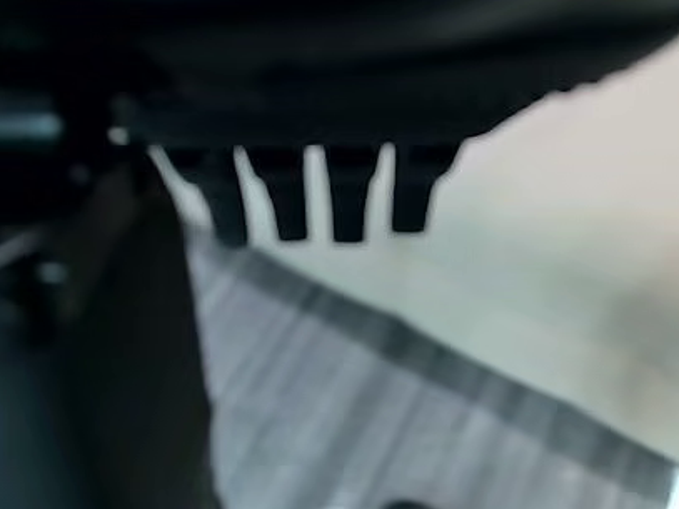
The camera is separated from the spot at column 247, row 125 by 7.2 centimeters.
Between the spot at column 114, row 142 and the spot at column 179, row 388, the one more in the foreground is the spot at column 114, row 142.
Seen from the camera, the spot at column 482, row 132 lies at a depth of 7.5 centimeters.
The spot at column 144, row 152 has a depth from the camera of 8.0 centimeters.
Between the spot at column 89, row 483 and the spot at column 596, row 92, the greater distance from the camera belongs to the spot at column 596, row 92.
The distance of the spot at column 144, row 152 from the spot at column 179, row 388 is about 4.7 centimeters.
